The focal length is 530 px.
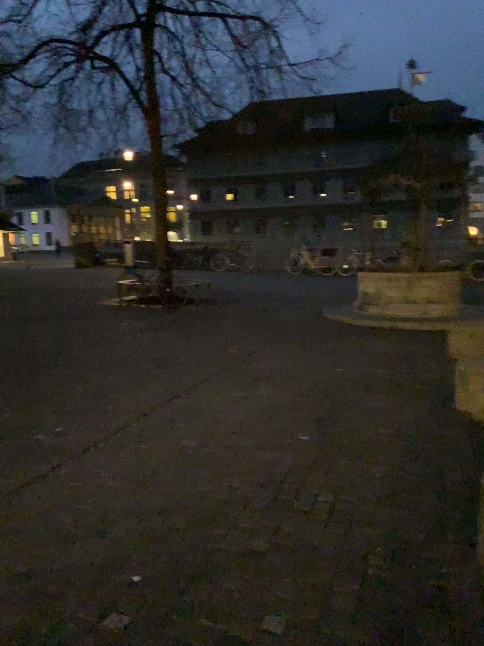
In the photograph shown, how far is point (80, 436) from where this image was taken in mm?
3609

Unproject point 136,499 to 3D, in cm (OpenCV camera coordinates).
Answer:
(-54, 95, 273)

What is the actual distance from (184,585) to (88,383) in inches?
123

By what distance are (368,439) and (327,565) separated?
1.51 metres

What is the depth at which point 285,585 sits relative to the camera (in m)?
2.05

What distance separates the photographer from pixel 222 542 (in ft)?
7.68

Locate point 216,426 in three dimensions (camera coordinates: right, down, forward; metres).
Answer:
(-0.18, 0.81, 3.86)

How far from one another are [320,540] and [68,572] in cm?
107

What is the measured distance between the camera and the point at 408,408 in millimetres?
4219

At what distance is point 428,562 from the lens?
86.2 inches

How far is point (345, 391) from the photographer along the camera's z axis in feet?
15.5

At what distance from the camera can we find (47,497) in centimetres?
275

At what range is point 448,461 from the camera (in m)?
3.22

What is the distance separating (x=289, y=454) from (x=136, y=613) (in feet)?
5.32

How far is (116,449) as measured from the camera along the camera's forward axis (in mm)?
3402

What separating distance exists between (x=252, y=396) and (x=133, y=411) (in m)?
1.05

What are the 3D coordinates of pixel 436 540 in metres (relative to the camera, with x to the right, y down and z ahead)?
(0.87, 1.00, 2.36)
